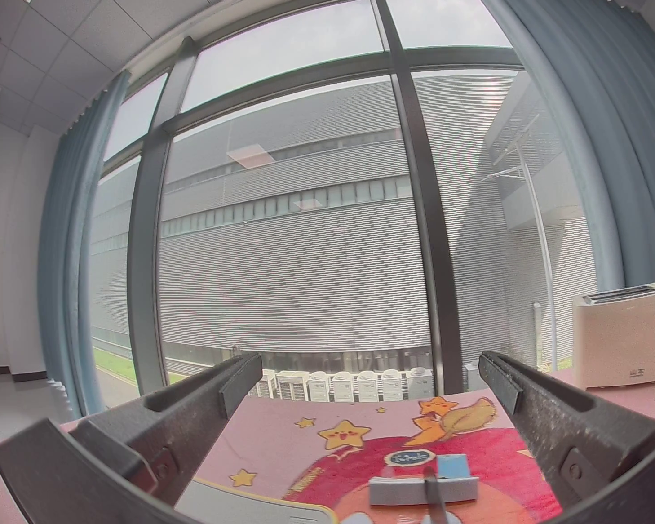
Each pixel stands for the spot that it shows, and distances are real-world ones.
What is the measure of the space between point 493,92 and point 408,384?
1217mm

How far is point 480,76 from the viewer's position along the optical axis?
0.70 meters

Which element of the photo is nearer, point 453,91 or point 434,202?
point 434,202

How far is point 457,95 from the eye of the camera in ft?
2.42

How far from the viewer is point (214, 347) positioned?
3.323 ft

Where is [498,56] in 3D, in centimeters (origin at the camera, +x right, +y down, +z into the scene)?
(76.8, -96.4, 66.3)

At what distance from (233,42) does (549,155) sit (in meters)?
2.06

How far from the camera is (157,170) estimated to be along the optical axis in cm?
121.7

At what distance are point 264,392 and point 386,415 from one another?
0.70 metres

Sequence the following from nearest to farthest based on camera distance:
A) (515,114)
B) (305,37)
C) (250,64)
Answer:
(515,114), (305,37), (250,64)

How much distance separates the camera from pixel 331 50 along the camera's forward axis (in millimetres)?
942

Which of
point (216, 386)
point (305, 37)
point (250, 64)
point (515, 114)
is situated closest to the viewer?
point (216, 386)

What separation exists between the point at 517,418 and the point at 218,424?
10.8 cm

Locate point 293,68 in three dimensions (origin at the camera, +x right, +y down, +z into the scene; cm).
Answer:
(-21.5, -100.5, 100.1)

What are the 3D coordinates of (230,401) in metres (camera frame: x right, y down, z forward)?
(-0.038, 0.053, 0.081)

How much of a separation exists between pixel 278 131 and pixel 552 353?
1449 millimetres

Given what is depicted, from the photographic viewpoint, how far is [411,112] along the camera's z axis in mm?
716

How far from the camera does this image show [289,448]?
0.31m

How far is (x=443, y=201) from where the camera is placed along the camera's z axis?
732 mm

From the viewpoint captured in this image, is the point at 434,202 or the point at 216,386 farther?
the point at 434,202

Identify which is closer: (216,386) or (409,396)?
(216,386)

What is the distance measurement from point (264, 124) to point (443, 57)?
0.91 m

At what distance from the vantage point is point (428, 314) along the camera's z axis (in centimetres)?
73.0
